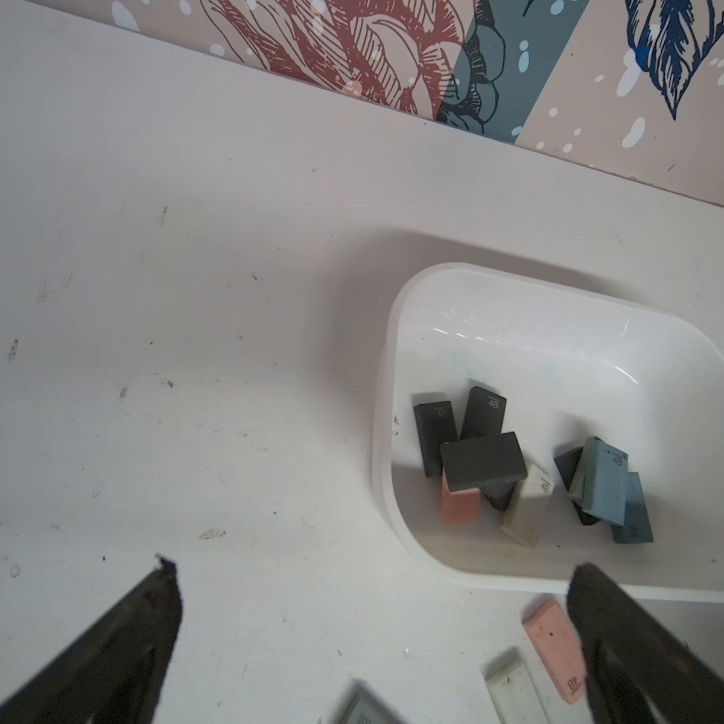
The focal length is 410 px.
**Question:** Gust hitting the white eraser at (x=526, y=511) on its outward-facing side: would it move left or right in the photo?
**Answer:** Left.

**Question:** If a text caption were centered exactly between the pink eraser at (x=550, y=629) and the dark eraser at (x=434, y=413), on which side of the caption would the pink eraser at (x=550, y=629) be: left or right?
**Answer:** Right.

